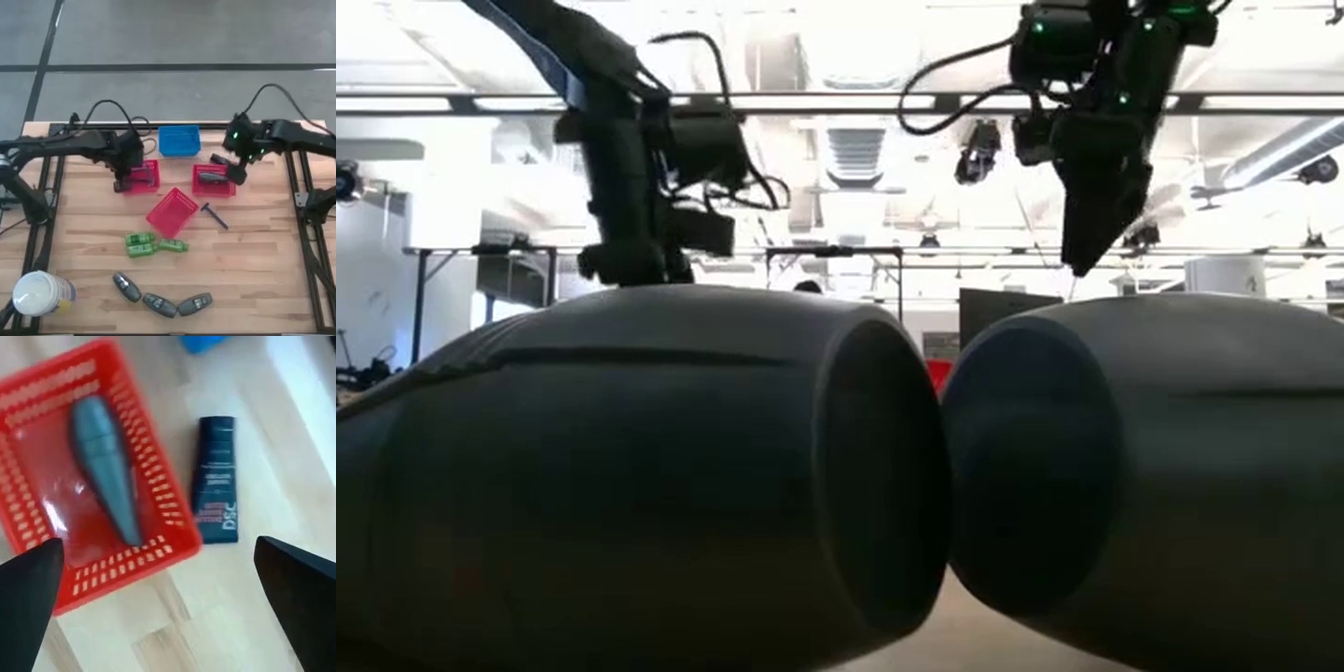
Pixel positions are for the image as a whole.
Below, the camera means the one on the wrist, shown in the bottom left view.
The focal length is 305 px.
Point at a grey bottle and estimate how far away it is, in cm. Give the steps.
Pixel: (106, 476)
Endpoints: (85, 397), (122, 539)
Size in the image = sqrt((122 - 85)**2 + (539 - 397)**2) = 147 px
Physical size ~ 10.1 cm
Distance = focal length * physical size / size in the image = 305 * 10.1 / 147 = 21.0 cm
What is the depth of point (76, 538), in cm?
24.8
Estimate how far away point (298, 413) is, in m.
0.26
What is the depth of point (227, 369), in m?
0.25
